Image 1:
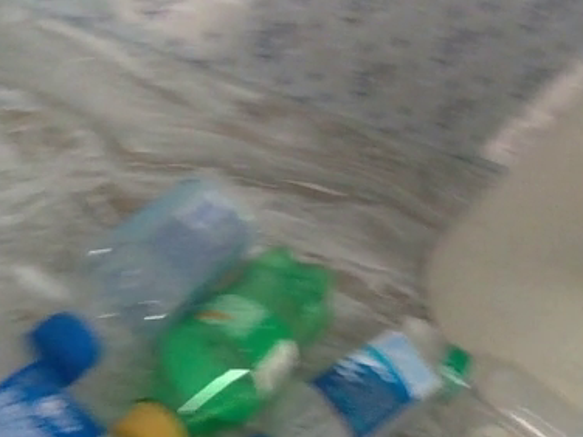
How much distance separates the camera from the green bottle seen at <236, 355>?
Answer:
The green bottle seen at <236, 355> sits about 28.4 cm away.
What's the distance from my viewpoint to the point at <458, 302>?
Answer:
46.5 cm, roughly.
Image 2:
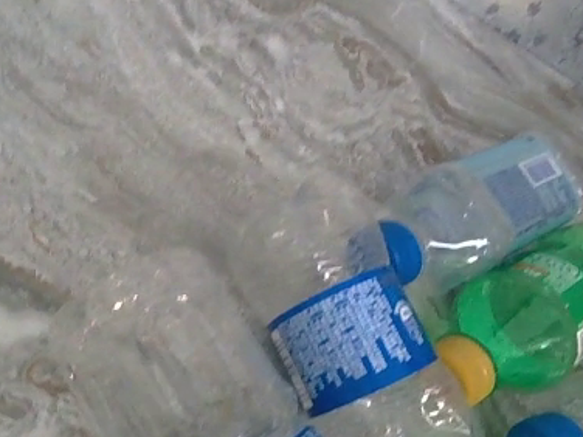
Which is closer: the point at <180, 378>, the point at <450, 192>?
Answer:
The point at <180, 378> is closer to the camera.
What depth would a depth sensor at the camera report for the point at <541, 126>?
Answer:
Roughly 48.1 cm.
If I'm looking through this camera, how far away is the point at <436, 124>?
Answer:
That's 41.5 cm.
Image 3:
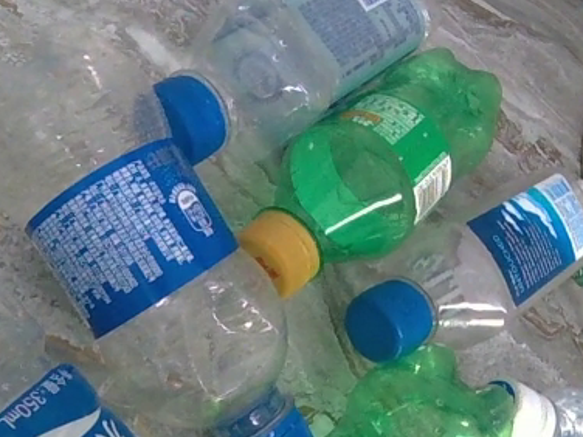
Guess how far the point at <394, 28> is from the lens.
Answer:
It's 27.4 cm away.
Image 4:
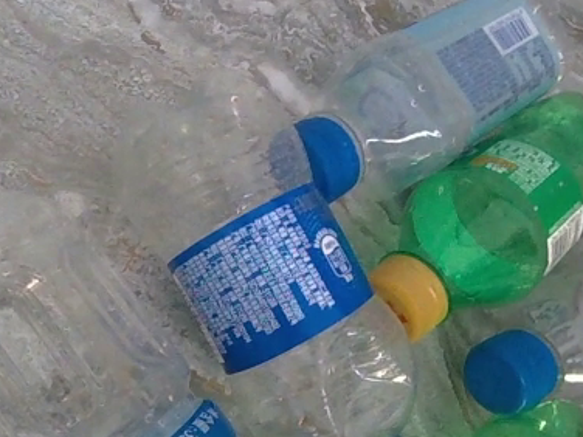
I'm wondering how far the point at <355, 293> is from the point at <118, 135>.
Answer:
My estimate is 11.2 cm.
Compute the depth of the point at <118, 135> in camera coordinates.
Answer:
It's roughly 23.2 cm from the lens.
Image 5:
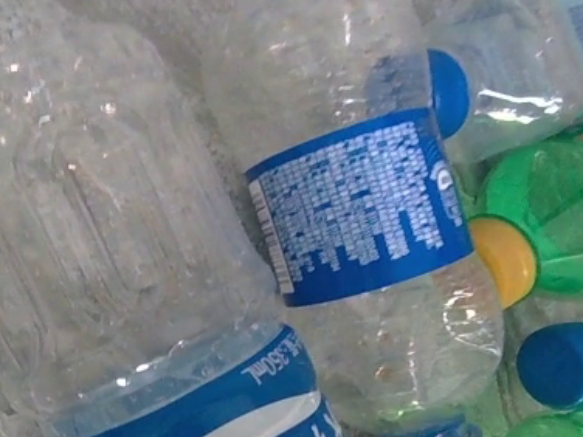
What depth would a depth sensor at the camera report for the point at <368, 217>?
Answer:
15.4 cm or so.
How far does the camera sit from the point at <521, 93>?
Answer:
The camera is 21.9 cm from the point at <521, 93>.
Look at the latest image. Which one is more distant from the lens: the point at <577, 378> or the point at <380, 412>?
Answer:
The point at <577, 378> is the more distant one.
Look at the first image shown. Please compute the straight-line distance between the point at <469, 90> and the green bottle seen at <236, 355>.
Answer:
Roughly 49.3 cm in a straight line.
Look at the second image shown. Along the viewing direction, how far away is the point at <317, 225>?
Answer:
It's 24.2 cm away.
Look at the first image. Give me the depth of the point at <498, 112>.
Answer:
Roughly 71.3 cm from the viewpoint.
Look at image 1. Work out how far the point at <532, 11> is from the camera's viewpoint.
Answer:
The depth is 62.1 cm.
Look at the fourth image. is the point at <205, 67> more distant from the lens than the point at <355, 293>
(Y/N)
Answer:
Y.
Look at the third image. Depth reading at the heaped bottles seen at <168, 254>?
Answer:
About 17.3 cm.
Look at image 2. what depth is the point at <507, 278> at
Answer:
Looks like 29.1 cm.
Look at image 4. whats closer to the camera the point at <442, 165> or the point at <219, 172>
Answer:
The nearer one is the point at <219, 172>.
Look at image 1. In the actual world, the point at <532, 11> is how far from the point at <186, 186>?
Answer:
About 43.8 cm, straight-line.
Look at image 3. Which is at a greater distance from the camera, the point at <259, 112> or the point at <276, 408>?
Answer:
The point at <259, 112> sits farther back.
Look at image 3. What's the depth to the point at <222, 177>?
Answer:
About 26.6 cm.
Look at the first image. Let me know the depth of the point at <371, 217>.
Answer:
53.8 cm.
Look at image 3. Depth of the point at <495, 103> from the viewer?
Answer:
Depth: 29.4 cm.
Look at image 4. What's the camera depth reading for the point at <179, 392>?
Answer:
The point at <179, 392> sits about 15.3 cm away.
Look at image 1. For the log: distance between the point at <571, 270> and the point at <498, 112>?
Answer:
It comes to 36.8 cm.
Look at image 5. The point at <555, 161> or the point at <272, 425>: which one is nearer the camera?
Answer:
The point at <272, 425> is closer to the camera.
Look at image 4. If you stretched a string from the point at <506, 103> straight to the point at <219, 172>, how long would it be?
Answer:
That's roughly 14.1 cm.
